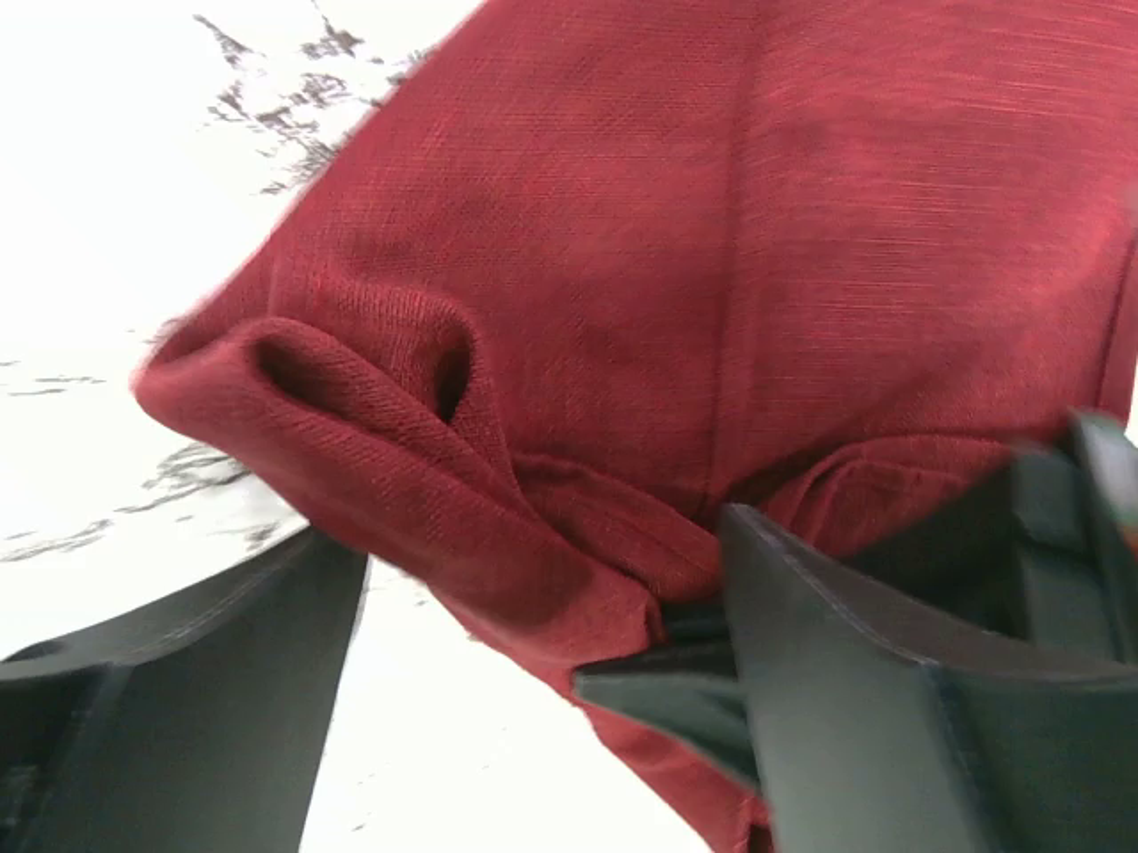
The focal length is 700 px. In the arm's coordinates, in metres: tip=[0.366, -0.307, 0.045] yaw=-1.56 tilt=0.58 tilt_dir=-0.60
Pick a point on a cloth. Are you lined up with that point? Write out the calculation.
Cloth: at (649, 265)
Spot straight below the gripper: (542, 521)
Error right in the picture: about 0.035 m
Error up in the picture: about 0.049 m
Picture right, in the arm's axes = (cos(yaw), sin(yaw)) = (cos(-1.56), sin(-1.56)) = (0.011, -1.000)
Picture up, in the arm's axes = (-sin(yaw), cos(yaw)) = (1.000, 0.011)
Move = error right * picture right + error up * picture up = 0.035 * (0.011, -1.000) + 0.049 * (1.000, 0.011) = (0.049, -0.034) m
New position = tip + move = (0.366, -0.307) + (0.049, -0.034) = (0.415, -0.341) m
Length of the move = sqrt(0.049^2 + (-0.034)^2) = 0.060 m
Lined up (within 0.02 m)? 0.060 >= 0.02, so no
